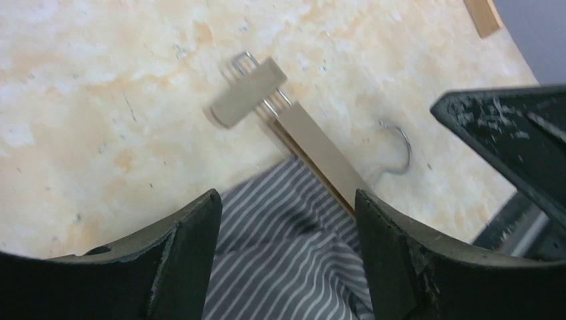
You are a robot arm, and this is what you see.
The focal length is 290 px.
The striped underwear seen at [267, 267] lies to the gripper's left.
